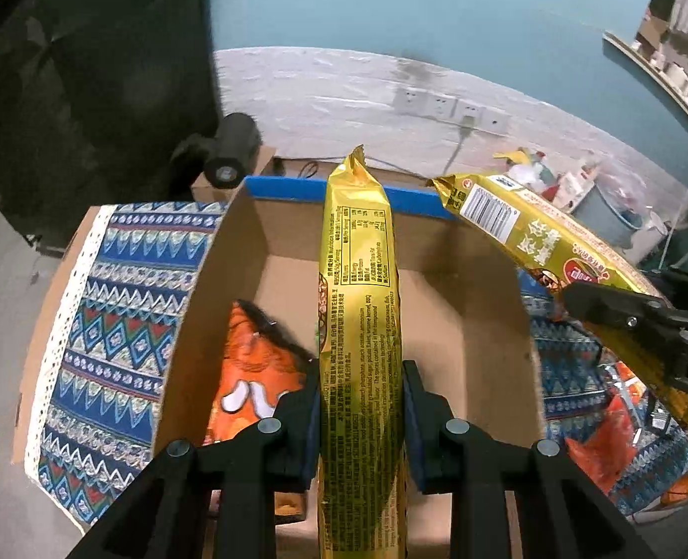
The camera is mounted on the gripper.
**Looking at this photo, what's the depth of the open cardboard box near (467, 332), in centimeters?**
Roughly 28.3 centimeters

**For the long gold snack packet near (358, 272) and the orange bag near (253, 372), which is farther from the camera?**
The orange bag

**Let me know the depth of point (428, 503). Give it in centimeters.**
Roughly 20.7 centimeters

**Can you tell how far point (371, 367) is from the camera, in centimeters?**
Roughly 10.1 centimeters

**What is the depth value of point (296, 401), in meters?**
Roughly 0.092 meters

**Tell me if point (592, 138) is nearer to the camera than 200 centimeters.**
Yes

